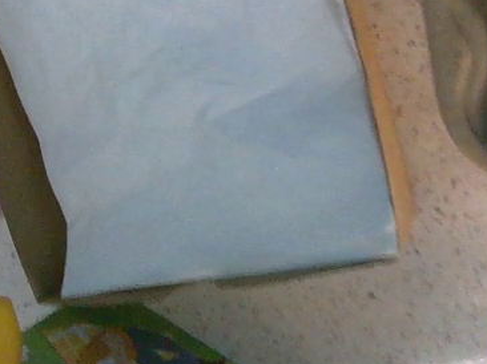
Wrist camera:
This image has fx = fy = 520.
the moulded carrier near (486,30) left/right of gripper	right
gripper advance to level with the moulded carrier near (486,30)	0.103 m
